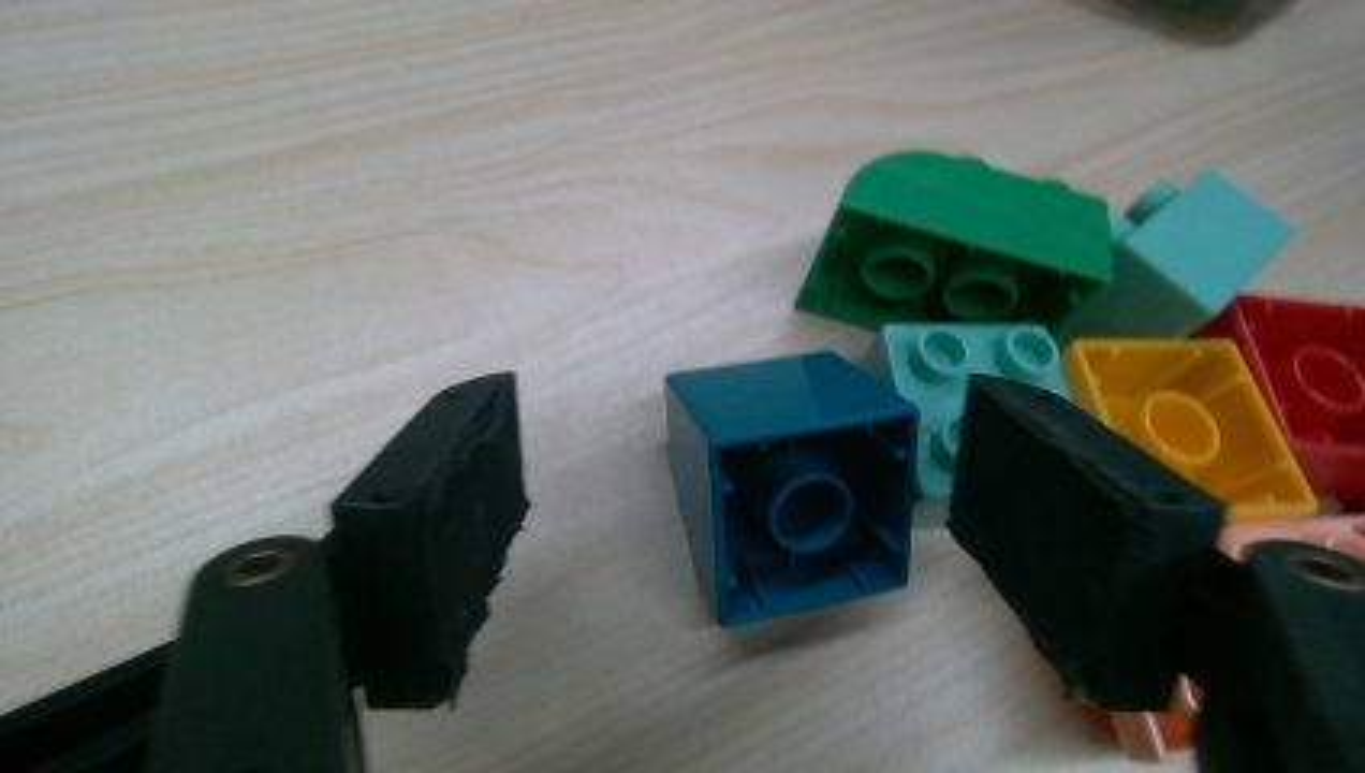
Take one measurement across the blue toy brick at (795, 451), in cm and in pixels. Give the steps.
Real span ≈ 4.1 cm
Endpoints: (781, 357), (819, 605)
Span in pixels = √((819 - 781)² + (605 - 357)²) = 251 px
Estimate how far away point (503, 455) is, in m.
0.086
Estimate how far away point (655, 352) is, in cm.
13.6
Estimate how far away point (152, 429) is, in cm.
11.8
